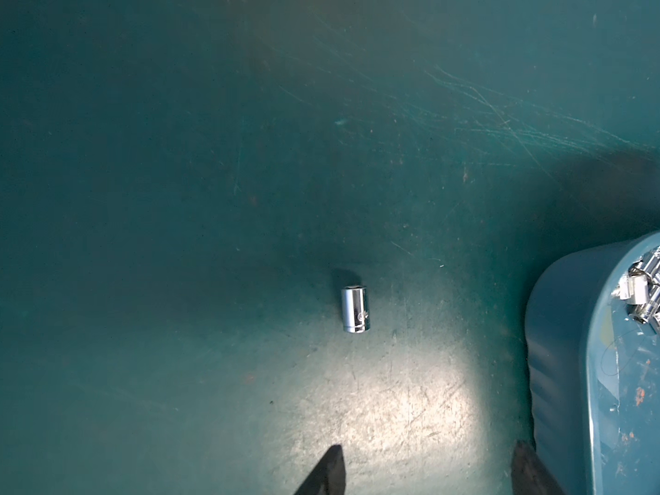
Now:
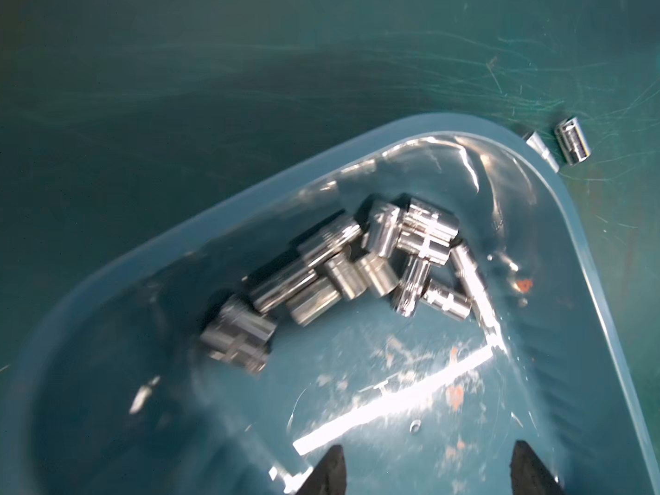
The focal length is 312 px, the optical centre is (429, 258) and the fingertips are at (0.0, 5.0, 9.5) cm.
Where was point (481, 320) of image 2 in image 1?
out of view
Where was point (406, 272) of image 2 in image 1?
[650, 294]
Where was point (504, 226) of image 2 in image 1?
out of view
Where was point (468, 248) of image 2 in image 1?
out of view
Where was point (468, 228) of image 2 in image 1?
out of view
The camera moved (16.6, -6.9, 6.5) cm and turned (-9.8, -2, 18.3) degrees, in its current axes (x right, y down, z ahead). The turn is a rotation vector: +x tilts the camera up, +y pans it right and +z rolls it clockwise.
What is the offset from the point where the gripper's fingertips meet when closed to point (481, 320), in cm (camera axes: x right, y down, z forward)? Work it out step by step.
Same point in image 1: out of view, so can't triangulate
Depth: about 16.3 cm
Right of the camera: about 2.7 cm
Down from the camera: about 3.0 cm
From the fingertips = (right, down, depth) - fingertips = (2.7, 3.0, 16.3) - (0.0, 5.0, 9.5) = (2.7, -2.0, 6.8) cm
Between the fingers? no
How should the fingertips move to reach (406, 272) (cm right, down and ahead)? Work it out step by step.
Same point in image 1: (650, 294)
Lens distortion: small
With the camera's turn undone = (650, 294) rotated by (9.8, 2, -18.3) degrees = (662, 166)
Disparity in x = 662 - 406 = 256 px
Pixels from centre = 662 - 429 = 233 px
Depth = (focal length * move right - pixels from centre * move ahead) / disparity = (312 * 16.6 - 233 * 6.5) / 256 = (5179.2 - 1514.5) / 256 = 3664.7 / 256 = 14.3 cm
Right of the camera = (x - centre x) * depth / focal length = (406 - 429) * 14.3 / 312 = -1.1 cm
Down from the camera = (y - centre y) * depth / focal length = (272 - 258) * 14.3 / 312 = 0.6 cm
From the fingertips = (right, down, depth) - fingertips = (-1.1, 0.6, 14.3) - (0.0, 5.0, 9.5) = (-1.1, -4.4, 4.8) cm
Between the fingers? no
